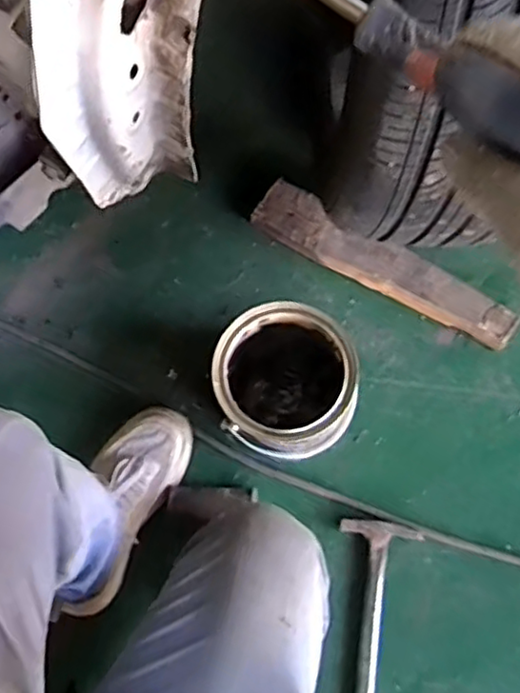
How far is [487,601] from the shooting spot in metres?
0.80

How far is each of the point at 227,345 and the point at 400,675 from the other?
44.3cm

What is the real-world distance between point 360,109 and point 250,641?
0.46 meters

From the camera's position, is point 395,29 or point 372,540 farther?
point 372,540

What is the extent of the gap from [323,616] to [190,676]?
157 mm

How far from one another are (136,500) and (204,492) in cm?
8.1

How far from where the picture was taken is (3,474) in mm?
391

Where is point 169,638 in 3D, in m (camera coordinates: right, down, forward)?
(-0.082, 0.263, 0.589)

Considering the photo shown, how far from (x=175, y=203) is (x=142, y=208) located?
48 millimetres

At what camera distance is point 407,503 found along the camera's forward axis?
0.85 meters

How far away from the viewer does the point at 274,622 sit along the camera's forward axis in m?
0.60

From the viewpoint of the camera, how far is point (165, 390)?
0.91 metres

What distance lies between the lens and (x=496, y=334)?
87.0 centimetres

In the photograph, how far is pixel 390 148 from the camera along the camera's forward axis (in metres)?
0.55

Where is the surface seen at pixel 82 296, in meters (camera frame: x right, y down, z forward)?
(-0.248, -0.069, 0.946)

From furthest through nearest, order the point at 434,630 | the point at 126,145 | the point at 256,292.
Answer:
the point at 256,292
the point at 434,630
the point at 126,145

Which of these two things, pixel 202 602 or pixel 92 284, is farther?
pixel 92 284

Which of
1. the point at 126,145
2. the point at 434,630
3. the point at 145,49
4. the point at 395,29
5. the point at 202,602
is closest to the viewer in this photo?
the point at 395,29

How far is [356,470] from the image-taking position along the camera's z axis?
858 millimetres

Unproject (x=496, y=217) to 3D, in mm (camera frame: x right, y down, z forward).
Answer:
(90, -49, 254)

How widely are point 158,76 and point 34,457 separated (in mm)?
244

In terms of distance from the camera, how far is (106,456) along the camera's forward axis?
0.82 metres
